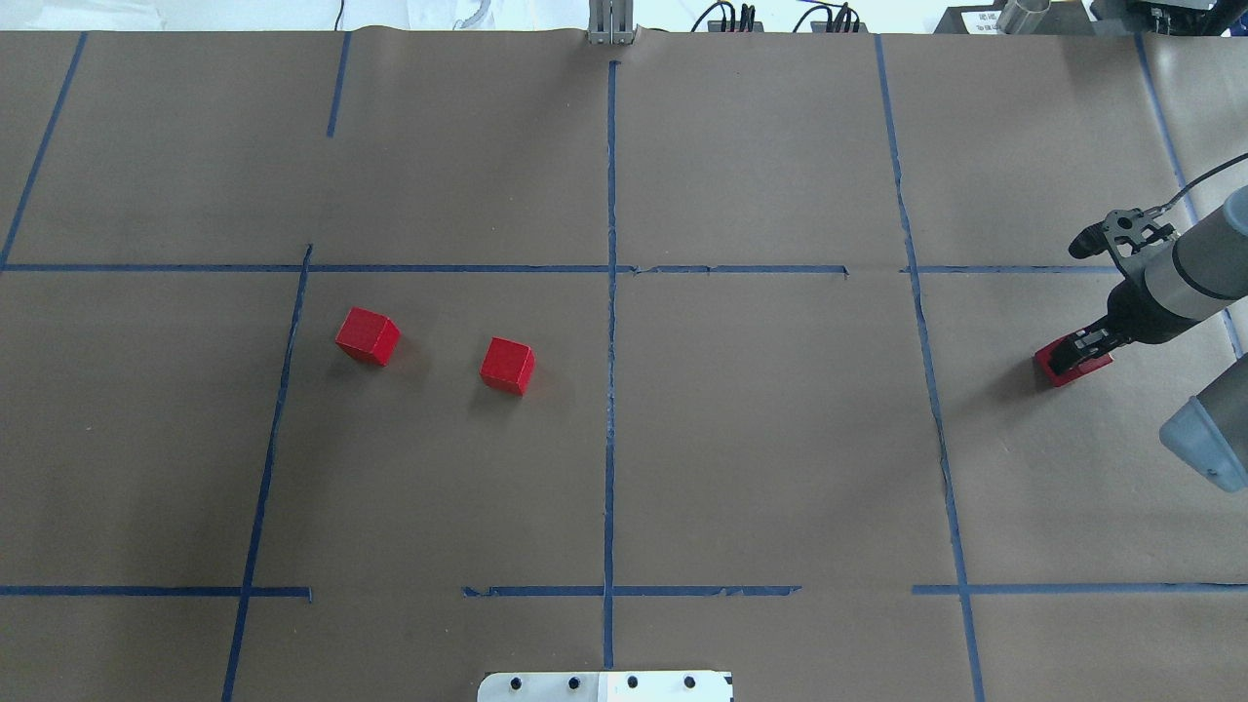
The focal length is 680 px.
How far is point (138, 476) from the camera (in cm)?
79.2
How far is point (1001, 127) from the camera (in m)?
0.98
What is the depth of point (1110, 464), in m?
0.81
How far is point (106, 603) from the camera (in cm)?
74.3
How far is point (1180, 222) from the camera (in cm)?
93.2
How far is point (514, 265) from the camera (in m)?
0.90
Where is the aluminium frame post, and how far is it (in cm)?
(610, 21), 99.3 cm
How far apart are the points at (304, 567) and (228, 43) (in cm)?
79.0
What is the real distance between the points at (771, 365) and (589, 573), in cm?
33.4
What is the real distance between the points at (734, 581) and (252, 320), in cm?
67.3
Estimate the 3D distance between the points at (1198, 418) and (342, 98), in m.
1.07
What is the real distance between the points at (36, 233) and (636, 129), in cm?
81.5
